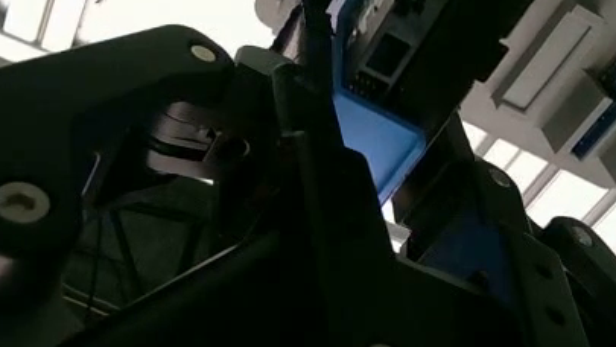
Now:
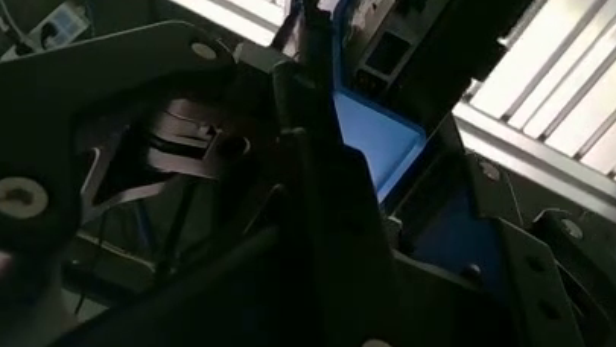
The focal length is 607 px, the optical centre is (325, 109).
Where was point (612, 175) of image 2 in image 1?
out of view
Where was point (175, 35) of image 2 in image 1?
on the gripper
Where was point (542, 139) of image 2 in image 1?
out of view
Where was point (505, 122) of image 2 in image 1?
hidden
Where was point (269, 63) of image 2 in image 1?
on the gripper
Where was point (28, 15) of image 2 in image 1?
hidden
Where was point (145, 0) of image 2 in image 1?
hidden
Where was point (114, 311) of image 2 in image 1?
on the gripper
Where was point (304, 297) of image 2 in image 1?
on the gripper
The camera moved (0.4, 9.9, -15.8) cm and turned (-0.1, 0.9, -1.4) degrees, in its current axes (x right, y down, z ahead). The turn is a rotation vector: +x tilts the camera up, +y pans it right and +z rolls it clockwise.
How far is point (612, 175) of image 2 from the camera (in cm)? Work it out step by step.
In image 1: out of view, so can't triangulate
Estimated depth ≈ 54.2 cm
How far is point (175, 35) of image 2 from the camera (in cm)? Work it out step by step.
In image 1: it moves with the camera, so can't triangulate
Estimated depth ≈ 10.8 cm
